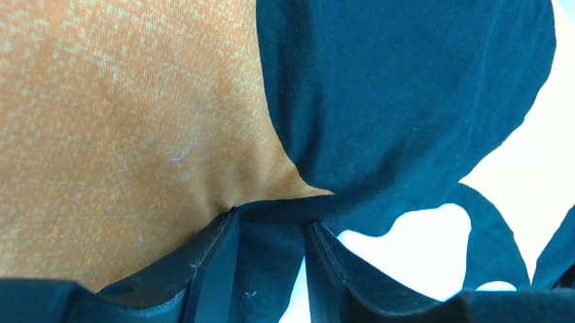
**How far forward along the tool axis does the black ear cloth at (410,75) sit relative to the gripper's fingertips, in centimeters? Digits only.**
3.9

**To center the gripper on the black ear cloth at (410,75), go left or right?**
right

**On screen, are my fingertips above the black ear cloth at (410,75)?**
no

